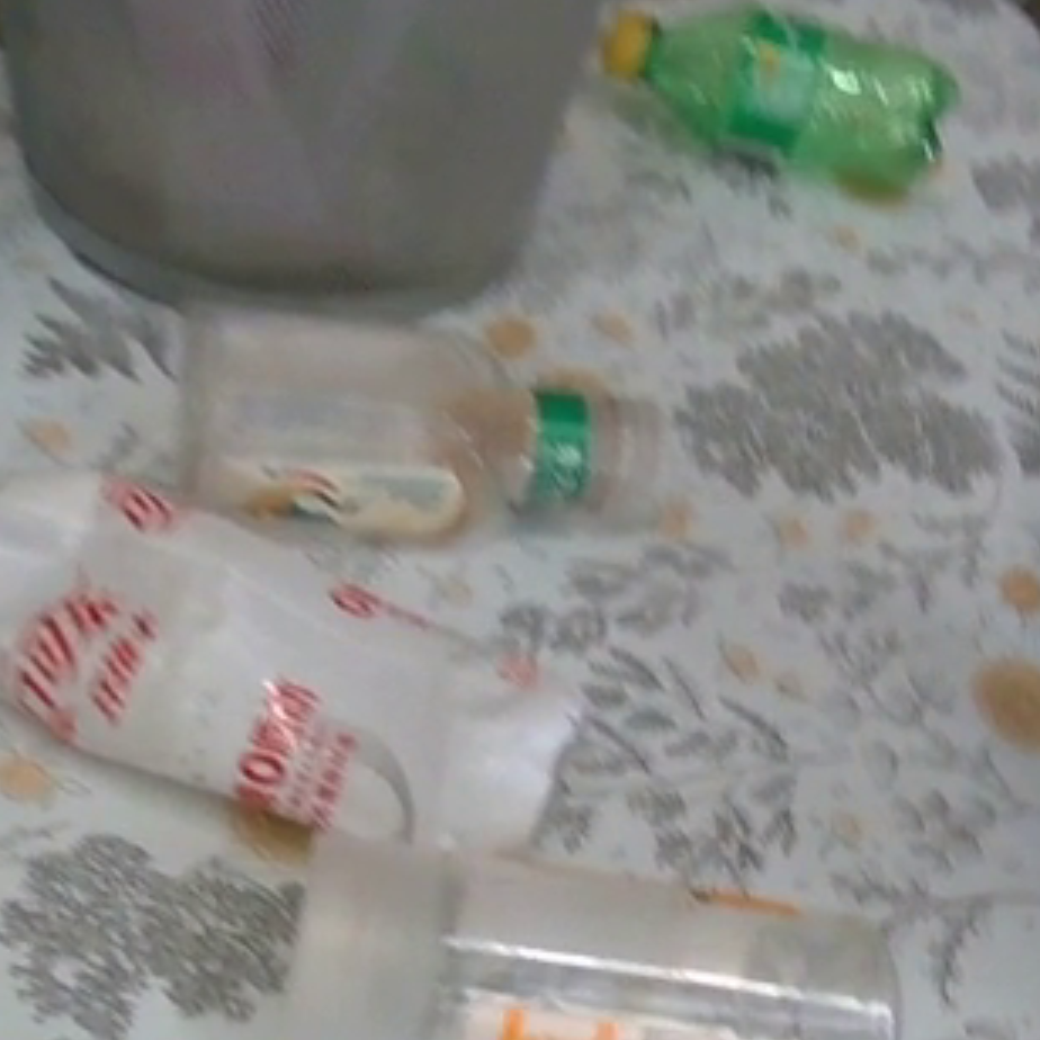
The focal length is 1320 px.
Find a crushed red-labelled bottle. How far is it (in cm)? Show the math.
Pixel: (180, 643)
Edge pixels: (130, 764), (230, 520)
Size in the image = √((230 - 130)² + (764 - 520)²) = 264 px
Actual size ≈ 7.7 cm
Depth = focal length × actual size / size in the image = 1320 × 7.7 / 264 = 38.5 cm
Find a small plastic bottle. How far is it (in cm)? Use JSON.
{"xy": [450, 970], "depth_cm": 31.0}
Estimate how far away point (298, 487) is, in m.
0.41
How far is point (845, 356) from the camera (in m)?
0.56
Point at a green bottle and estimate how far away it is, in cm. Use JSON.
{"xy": [778, 92], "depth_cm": 58.8}
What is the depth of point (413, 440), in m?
0.41
